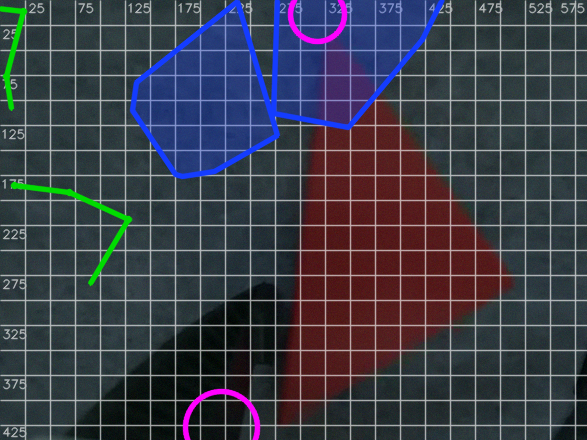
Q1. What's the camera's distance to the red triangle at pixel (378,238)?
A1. About 0.107 metres

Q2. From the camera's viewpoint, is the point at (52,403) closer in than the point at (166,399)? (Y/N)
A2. N

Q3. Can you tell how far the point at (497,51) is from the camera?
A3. About 0.101 metres

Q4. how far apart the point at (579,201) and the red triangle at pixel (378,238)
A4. About 0.047 metres

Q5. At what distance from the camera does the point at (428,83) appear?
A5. About 0.104 metres

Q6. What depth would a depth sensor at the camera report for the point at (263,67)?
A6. About 0.104 metres

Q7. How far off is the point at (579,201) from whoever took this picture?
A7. About 0.111 metres

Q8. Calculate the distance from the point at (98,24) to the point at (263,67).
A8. About 0.035 metres

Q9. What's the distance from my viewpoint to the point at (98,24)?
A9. About 0.103 metres

